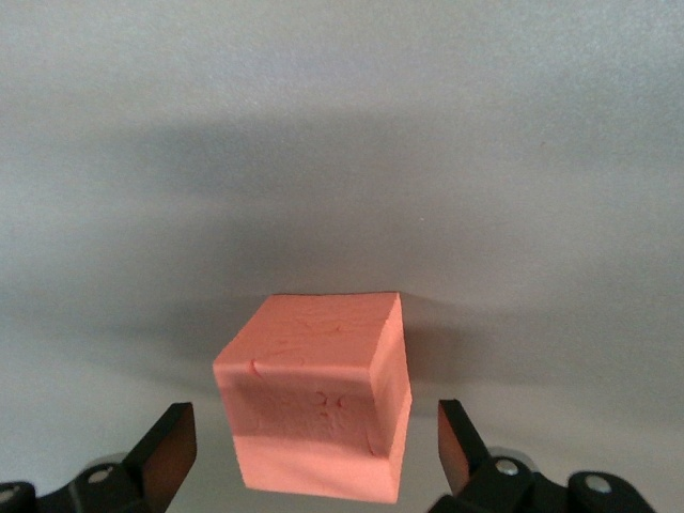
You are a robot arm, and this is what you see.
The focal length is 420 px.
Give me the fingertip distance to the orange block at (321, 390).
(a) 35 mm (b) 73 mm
(a) 35 mm
